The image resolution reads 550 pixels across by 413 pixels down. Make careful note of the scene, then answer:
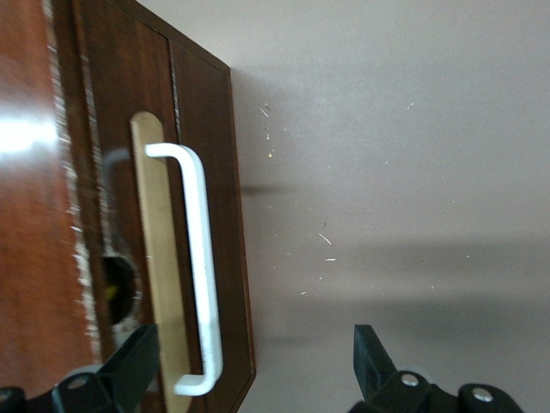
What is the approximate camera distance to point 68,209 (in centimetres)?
15.8

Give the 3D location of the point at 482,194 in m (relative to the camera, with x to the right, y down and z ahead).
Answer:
(0.186, -0.015, 0.300)

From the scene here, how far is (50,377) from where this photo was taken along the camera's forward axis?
6.95 inches

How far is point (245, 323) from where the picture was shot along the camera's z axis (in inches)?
13.91

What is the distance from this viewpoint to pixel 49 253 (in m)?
0.165

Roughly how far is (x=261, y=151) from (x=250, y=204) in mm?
57

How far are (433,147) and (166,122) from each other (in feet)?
0.767

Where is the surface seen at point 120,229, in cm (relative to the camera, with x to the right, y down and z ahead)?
(-8.4, 1.0, 17.8)

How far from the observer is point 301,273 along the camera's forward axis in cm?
35.3

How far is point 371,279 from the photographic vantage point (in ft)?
1.099

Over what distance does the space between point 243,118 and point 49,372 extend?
0.265m

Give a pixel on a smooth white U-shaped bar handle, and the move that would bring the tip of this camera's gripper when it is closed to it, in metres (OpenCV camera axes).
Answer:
(196,275), offset (-0.038, -0.023, 0.035)

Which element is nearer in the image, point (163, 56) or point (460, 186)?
point (163, 56)

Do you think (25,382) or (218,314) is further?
(218,314)

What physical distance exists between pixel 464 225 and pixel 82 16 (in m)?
0.325

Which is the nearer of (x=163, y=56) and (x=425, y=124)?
(x=163, y=56)

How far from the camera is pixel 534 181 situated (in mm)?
288

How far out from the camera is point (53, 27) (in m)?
0.150
